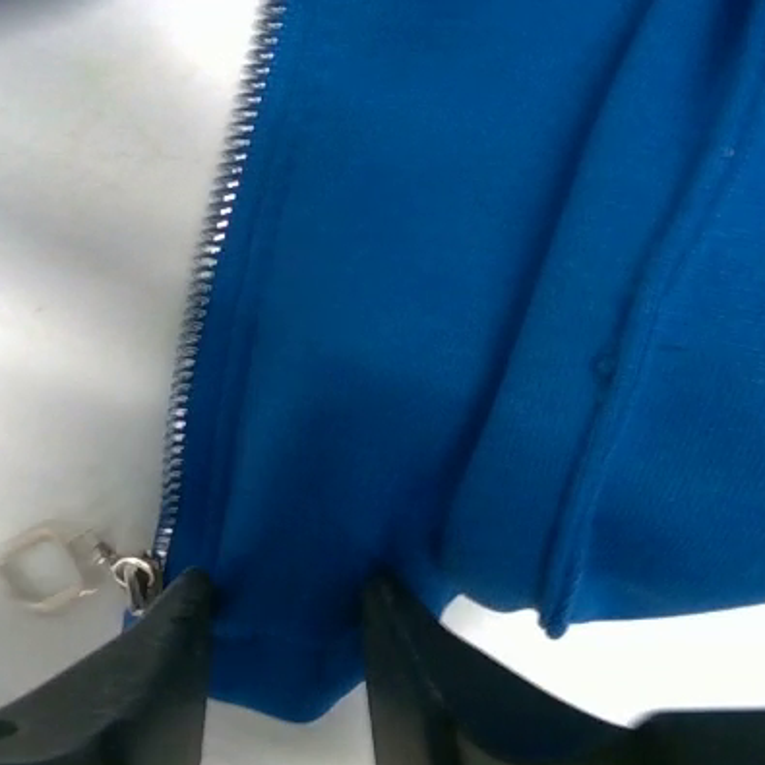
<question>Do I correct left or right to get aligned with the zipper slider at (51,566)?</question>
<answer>left</answer>
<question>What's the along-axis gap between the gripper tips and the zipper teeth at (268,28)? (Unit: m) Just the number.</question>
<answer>0.059</answer>
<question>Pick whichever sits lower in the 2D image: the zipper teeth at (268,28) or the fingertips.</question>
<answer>the fingertips</answer>
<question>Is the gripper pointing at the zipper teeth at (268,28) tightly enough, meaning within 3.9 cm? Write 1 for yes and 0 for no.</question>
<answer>0</answer>
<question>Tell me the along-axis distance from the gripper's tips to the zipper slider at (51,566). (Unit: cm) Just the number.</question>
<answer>1.0</answer>
